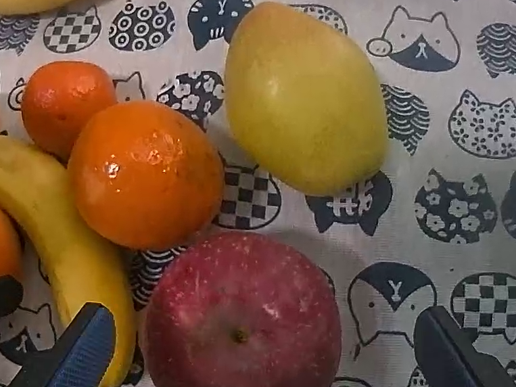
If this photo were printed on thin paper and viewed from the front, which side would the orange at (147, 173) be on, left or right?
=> Left.
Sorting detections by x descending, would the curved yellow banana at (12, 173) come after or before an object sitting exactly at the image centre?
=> After.
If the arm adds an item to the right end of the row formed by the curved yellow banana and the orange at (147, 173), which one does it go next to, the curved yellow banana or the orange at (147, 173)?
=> The orange.
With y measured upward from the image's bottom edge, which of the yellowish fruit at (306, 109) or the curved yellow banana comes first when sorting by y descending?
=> The yellowish fruit.
